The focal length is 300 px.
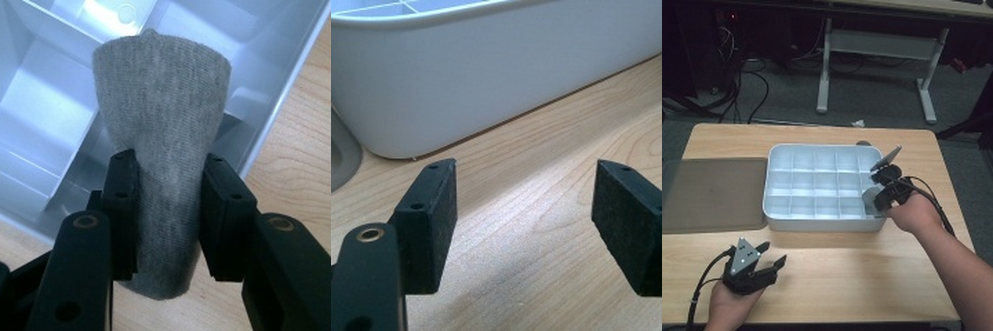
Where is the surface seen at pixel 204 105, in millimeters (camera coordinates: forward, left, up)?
(87, -11, 17)

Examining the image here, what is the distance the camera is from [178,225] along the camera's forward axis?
0.290ft

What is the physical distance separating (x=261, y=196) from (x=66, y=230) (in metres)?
0.158

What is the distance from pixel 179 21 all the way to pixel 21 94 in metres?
0.107

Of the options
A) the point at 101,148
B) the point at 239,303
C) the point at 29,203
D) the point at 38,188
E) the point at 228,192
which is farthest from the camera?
the point at 239,303

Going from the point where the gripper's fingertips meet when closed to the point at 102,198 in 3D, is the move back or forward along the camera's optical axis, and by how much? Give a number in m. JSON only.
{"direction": "back", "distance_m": 0.040}

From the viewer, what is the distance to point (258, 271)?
2.82 inches

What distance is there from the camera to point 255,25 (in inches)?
7.29

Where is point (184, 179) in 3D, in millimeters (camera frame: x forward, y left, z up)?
(88, -5, -4)

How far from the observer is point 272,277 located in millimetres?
62

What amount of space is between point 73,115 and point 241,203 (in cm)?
13.3

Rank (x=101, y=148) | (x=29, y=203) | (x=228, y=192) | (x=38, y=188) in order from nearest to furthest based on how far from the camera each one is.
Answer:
(x=228, y=192)
(x=29, y=203)
(x=38, y=188)
(x=101, y=148)

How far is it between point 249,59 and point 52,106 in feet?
0.389

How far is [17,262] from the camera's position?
17.9cm

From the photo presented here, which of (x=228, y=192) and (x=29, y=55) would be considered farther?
(x=29, y=55)

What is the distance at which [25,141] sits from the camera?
175 millimetres

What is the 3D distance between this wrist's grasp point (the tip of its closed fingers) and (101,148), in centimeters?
7.8

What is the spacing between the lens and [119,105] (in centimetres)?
8.9

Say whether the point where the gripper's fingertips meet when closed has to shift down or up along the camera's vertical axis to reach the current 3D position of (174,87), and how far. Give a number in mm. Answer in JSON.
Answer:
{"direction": "up", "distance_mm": 28}

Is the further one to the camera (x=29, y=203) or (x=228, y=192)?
(x=29, y=203)

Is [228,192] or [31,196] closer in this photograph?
[228,192]

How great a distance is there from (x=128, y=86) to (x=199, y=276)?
0.487 feet

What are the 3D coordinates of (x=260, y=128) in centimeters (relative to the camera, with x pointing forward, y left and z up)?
(11.8, -3.6, 1.4)

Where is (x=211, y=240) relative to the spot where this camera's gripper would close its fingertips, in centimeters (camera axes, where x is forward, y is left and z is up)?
(-3.0, -1.3, -1.4)

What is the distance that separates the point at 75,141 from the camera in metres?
0.179

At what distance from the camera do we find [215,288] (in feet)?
0.648

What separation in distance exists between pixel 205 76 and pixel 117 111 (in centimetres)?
2.8
